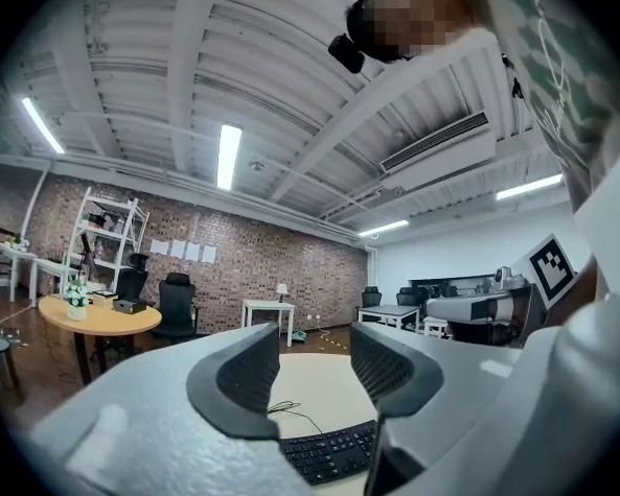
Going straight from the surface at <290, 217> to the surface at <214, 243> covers 163 centimeters.
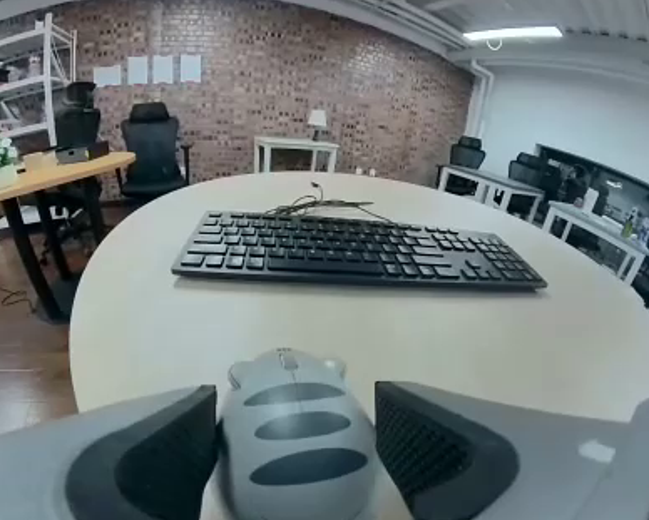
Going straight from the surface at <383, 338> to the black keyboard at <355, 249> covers 11 centimeters.
